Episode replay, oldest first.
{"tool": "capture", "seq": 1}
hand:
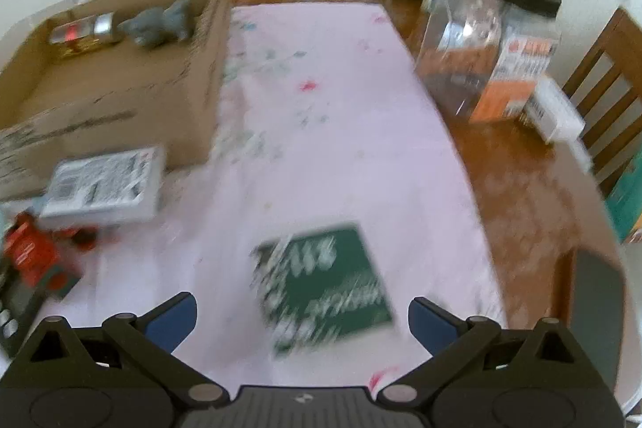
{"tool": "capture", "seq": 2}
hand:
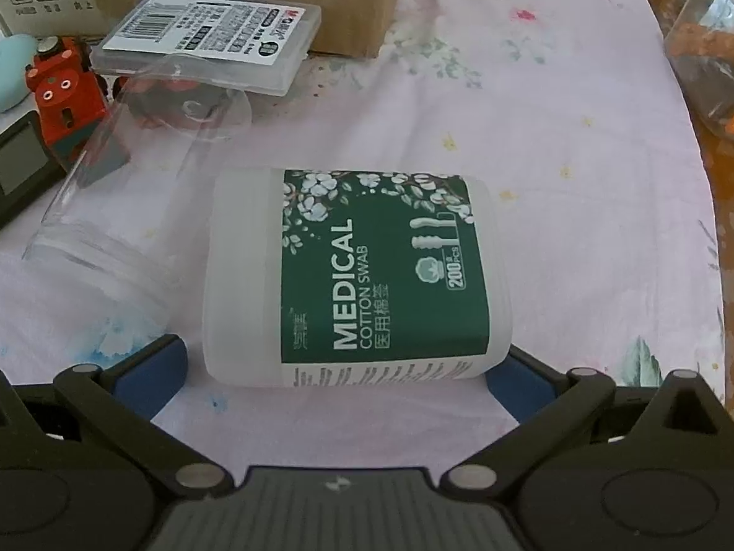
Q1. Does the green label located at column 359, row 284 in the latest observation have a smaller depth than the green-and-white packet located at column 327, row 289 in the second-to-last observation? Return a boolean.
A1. true

